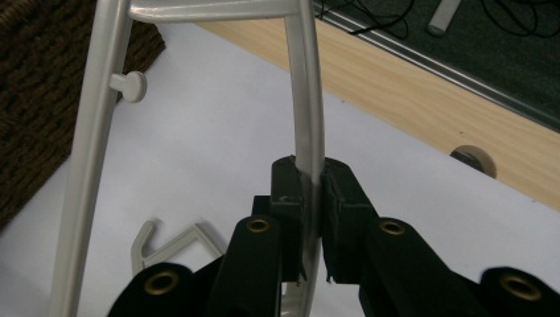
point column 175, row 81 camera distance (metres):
0.310
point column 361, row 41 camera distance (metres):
0.350
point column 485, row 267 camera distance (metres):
0.250
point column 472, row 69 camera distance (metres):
1.119
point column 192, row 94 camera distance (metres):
0.305
